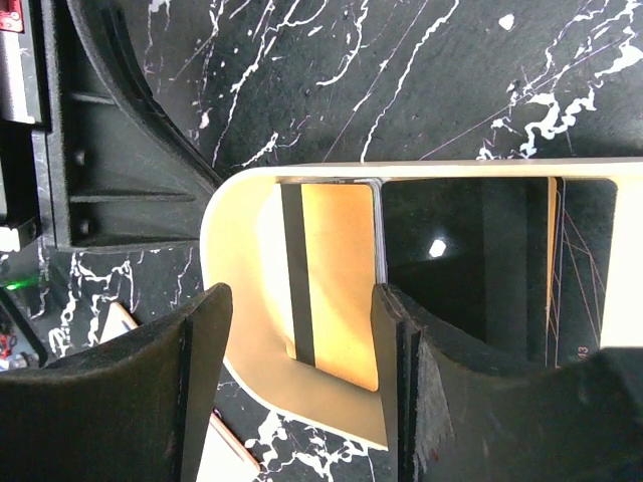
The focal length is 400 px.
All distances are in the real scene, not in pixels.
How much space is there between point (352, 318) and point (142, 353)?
0.318 feet

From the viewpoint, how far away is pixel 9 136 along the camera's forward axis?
0.14 metres

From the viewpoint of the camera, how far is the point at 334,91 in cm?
16.6

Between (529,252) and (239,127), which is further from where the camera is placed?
(239,127)

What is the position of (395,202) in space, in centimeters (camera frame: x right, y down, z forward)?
(2.6, -1.5, 14.2)

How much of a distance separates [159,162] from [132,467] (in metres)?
0.13

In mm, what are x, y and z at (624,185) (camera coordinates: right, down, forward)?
(89, -17, 115)

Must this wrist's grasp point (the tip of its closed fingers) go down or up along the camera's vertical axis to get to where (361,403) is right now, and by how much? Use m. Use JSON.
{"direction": "down", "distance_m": 0.048}

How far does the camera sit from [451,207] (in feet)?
0.45

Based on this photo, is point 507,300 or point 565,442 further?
point 507,300

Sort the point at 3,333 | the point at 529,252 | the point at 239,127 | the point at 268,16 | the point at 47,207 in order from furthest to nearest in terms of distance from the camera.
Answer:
the point at 3,333
the point at 239,127
the point at 268,16
the point at 47,207
the point at 529,252

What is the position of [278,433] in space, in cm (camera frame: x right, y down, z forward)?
(-2.6, 11.3, 23.5)

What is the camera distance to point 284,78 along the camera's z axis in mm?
177

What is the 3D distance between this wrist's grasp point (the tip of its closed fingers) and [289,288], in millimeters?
26

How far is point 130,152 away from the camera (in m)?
0.16

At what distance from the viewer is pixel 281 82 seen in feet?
0.58

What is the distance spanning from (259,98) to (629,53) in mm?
140

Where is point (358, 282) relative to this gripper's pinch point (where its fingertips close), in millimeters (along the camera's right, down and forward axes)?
(22, -2, 9)

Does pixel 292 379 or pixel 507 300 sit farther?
pixel 292 379

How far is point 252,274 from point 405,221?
7.2cm

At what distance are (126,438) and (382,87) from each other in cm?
14.3

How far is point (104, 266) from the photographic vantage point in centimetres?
29.4

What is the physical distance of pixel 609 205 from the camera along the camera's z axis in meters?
0.12

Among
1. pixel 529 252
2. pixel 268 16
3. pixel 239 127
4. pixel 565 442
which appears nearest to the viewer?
pixel 565 442

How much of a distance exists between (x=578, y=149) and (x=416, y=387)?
3.81 inches

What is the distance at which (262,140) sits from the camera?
7.53 inches

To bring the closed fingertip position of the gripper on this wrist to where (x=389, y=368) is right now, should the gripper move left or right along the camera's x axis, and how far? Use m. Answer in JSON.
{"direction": "right", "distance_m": 0.028}
